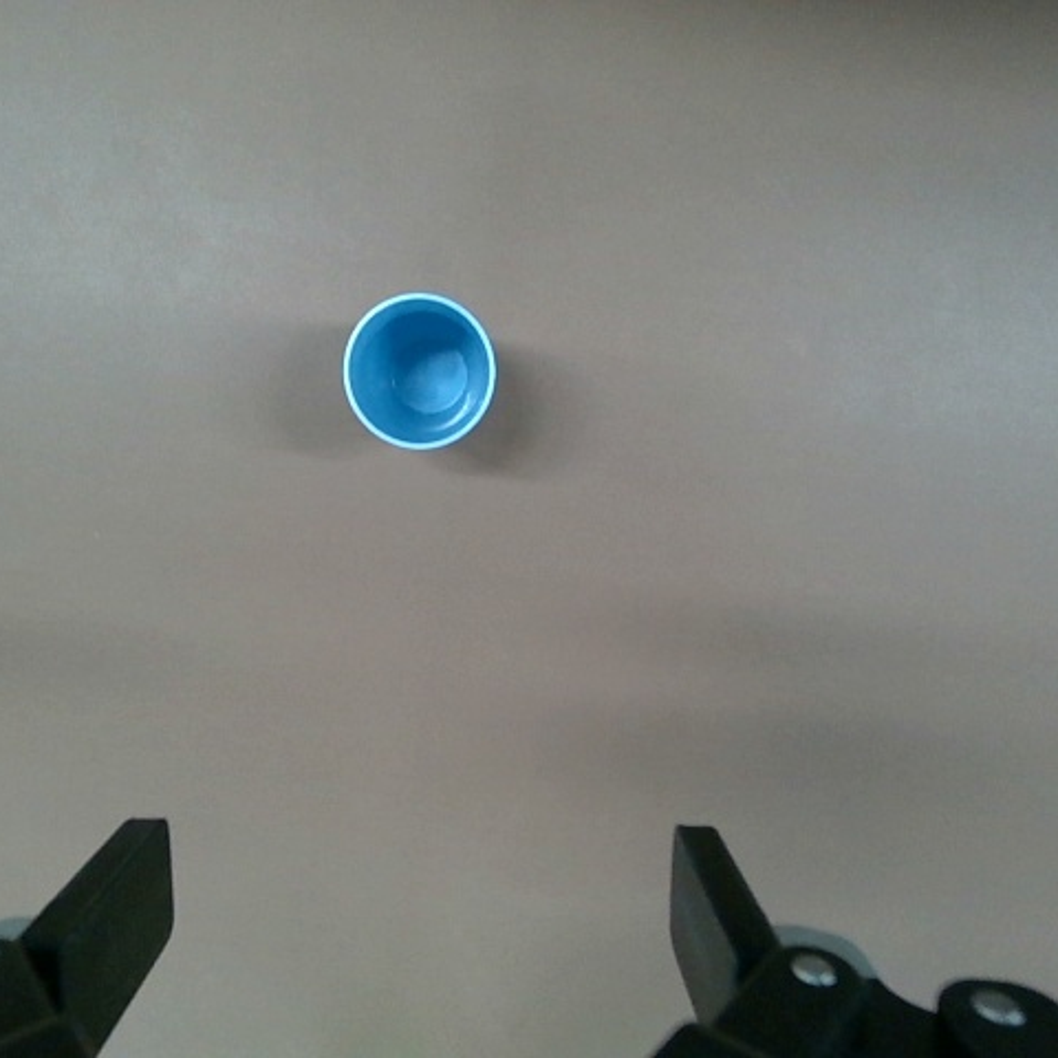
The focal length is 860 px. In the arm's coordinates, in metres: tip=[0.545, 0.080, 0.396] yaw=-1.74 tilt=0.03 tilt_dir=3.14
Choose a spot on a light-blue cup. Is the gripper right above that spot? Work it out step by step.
Light-blue cup: pixel (419, 358)
Going straight down, the gripper lands at: (460, 536)
Offset right in the image ~ -0.021 m
Offset up in the image ~ 0.113 m
Image right, in the arm's axes = (cos(yaw), sin(yaw)) = (cos(-1.74), sin(-1.74)) = (-0.168, -0.986)
Image up, in the arm's axes = (-sin(yaw), cos(yaw)) = (0.986, -0.168)
Move = offset right * image right + offset up * image up = -0.021 * (-0.168, -0.986) + 0.113 * (0.986, -0.168) = (0.115, 0.002) m
New position = tip + move = (0.545, 0.080) + (0.115, 0.002) = (0.660, 0.082) m
Distance to move = sqrt(0.115**2 + 0.002**2) = 0.115 m
Lined up (within 0.02 m)? 0.115 >= 0.02, so no
